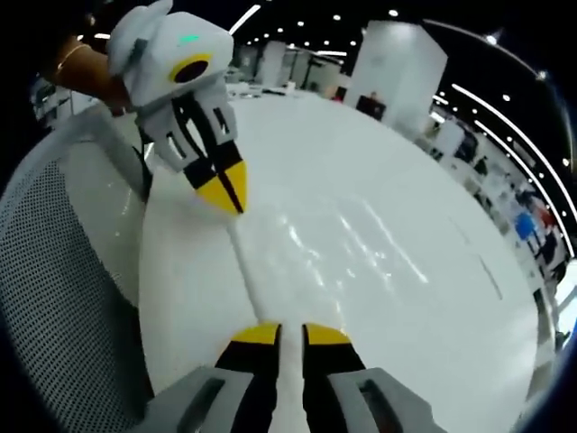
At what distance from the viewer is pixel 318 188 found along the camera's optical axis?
0.28 metres

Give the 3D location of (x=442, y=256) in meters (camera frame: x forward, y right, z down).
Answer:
(0.238, 0.252, 0.048)

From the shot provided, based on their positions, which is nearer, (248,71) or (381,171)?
(381,171)

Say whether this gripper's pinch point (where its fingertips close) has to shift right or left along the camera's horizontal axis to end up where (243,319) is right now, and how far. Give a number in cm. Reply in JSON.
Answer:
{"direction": "left", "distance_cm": 4.7}

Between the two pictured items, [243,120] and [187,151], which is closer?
[187,151]

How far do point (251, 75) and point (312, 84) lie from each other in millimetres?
1457

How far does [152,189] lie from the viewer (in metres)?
0.20

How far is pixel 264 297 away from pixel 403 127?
8.089 ft

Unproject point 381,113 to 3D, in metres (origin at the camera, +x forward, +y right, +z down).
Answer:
(1.648, 1.016, -1.265)

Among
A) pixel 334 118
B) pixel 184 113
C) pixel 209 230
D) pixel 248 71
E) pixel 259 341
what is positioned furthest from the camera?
pixel 248 71

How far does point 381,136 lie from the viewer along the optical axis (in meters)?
0.65

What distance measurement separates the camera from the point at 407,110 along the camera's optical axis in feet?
5.23

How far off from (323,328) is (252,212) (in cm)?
15.3

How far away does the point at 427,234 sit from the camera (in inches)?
10.56

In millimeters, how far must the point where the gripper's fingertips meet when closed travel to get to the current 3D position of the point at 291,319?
26

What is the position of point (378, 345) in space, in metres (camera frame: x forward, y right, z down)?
(0.137, 0.081, 0.108)

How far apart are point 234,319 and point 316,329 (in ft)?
0.23

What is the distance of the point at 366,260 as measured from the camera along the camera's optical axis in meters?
0.20

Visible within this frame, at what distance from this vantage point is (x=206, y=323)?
0.410 ft

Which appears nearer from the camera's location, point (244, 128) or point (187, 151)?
point (187, 151)

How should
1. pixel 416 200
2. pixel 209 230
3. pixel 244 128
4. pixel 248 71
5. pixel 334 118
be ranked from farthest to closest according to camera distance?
pixel 248 71 > pixel 334 118 > pixel 244 128 > pixel 416 200 > pixel 209 230

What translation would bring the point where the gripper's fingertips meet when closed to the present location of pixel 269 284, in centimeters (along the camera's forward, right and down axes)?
(3.3, -2.9, -0.6)

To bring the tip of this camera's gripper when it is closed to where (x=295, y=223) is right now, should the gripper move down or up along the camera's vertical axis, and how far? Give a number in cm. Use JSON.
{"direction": "up", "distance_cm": 6.0}

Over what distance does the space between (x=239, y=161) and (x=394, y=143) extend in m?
0.72

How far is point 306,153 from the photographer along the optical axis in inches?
13.75

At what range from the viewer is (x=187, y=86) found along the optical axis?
9.9 centimetres

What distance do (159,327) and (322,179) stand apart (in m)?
0.29
